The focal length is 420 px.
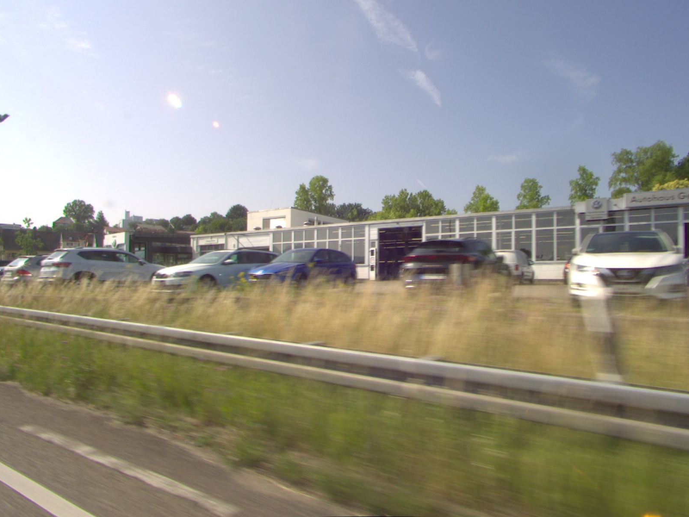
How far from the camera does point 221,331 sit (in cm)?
551

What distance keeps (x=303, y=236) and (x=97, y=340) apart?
117ft

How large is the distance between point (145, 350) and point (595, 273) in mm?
7115

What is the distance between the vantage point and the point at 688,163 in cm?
7621

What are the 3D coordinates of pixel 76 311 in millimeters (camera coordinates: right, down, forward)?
(-4611, 881, 7612)

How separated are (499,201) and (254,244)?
44.1 m

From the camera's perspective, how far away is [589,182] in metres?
65.1

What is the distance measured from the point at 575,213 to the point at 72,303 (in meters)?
25.3

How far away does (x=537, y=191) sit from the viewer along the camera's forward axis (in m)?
74.3

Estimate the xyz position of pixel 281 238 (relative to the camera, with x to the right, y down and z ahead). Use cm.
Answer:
(-572, -175, 3966)

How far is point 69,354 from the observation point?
5.28m

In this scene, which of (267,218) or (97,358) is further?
(267,218)

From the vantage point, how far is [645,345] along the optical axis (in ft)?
12.5

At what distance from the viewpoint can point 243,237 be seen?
41.2m

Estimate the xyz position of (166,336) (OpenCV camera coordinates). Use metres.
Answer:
(-2.15, 0.91, 5.27)

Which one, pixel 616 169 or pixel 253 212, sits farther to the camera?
pixel 616 169

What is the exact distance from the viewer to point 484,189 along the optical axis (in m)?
77.9

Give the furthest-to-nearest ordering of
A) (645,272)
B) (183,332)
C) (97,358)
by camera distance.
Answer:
(645,272) > (97,358) > (183,332)

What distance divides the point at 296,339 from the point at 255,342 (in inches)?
19.4

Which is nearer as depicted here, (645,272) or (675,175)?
(645,272)

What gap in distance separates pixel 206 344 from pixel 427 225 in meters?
26.9

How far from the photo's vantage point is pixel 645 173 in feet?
221

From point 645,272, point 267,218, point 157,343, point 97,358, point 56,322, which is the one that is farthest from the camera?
point 267,218
